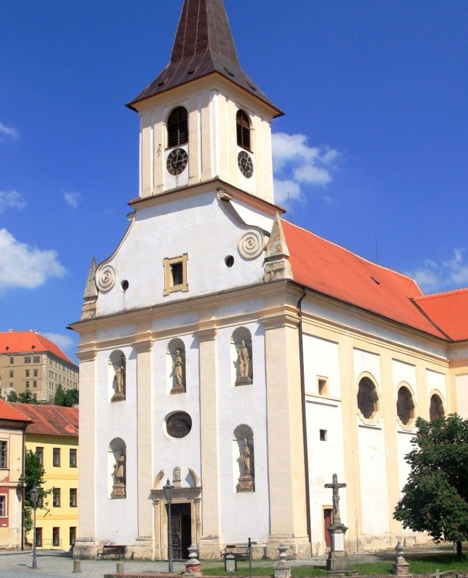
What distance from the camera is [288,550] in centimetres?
2776

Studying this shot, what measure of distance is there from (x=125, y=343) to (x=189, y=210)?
5.57 meters

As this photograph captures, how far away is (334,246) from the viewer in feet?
141

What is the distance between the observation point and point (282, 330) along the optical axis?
2963 cm

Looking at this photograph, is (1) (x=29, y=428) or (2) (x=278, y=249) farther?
(1) (x=29, y=428)

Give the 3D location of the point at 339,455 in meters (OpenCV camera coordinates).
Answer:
(3.72, 5.86, 31.50)

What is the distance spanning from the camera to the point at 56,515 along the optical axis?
57.1m

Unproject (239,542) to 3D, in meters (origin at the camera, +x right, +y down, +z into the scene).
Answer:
(0.17, 8.20, 29.17)

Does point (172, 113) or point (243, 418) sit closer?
point (243, 418)

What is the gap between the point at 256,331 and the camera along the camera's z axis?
30.4 m

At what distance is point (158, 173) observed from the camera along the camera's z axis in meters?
35.0

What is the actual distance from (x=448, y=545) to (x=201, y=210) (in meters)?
15.9

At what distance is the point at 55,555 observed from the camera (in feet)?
116

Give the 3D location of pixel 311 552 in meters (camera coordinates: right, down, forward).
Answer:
(2.47, 8.36, 28.48)

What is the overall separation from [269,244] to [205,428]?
668 centimetres

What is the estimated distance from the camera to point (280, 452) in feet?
94.8

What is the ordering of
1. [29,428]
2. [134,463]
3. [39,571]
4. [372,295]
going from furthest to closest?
[29,428]
[372,295]
[134,463]
[39,571]

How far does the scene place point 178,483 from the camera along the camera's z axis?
31.1 metres

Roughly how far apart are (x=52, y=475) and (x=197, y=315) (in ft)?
95.5

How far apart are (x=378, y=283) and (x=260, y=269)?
13.6m

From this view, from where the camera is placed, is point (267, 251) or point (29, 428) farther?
point (29, 428)

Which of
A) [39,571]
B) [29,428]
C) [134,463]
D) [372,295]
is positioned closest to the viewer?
[39,571]

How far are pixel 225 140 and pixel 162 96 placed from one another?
346cm
